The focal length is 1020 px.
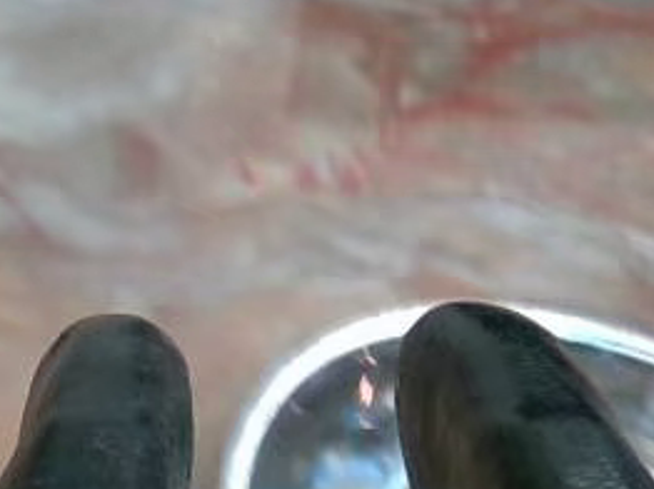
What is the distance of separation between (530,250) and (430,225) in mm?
37

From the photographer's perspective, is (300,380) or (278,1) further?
(278,1)

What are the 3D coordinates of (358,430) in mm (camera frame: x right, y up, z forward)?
(7, -40, 217)

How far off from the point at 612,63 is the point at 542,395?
549mm

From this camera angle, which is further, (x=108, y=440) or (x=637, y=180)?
(x=637, y=180)

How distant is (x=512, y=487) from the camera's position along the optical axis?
0.237ft

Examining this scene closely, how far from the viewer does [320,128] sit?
444 millimetres

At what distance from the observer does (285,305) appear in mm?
317

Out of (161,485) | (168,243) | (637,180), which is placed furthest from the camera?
(637,180)

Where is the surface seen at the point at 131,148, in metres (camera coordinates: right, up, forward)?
(-0.076, 0.037, 0.395)

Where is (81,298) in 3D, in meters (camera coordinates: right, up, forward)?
(-0.074, -0.016, 0.301)

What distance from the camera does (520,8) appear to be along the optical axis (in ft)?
2.192

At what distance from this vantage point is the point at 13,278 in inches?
11.97

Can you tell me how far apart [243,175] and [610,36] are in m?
0.345

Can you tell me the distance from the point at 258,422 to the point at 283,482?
0.013m

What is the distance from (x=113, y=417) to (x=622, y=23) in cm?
65.4

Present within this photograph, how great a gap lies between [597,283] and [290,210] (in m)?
0.111

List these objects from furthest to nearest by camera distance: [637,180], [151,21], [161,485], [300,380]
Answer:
[151,21]
[637,180]
[300,380]
[161,485]

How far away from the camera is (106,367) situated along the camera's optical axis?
0.281 ft

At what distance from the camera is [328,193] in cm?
39.1

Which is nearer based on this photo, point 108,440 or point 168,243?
point 108,440

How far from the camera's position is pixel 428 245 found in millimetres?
368

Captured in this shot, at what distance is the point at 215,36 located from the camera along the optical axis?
1.721ft
